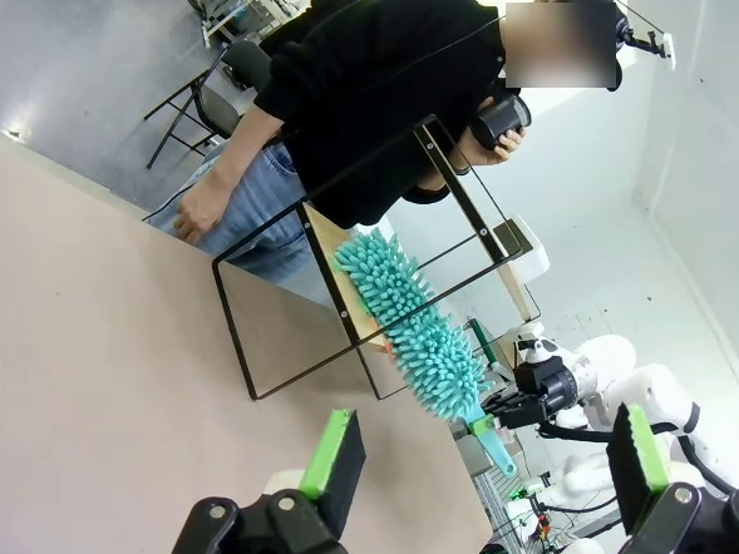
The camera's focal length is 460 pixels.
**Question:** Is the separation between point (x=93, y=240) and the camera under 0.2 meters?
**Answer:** no

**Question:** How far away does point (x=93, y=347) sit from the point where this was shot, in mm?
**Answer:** 416 millimeters

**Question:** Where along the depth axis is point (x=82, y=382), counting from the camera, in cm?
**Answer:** 37.4 centimeters

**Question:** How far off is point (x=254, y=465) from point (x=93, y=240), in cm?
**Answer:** 37.4 centimeters

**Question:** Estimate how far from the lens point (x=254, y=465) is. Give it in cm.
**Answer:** 58.5 centimeters

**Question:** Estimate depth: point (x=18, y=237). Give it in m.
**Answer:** 0.372 meters

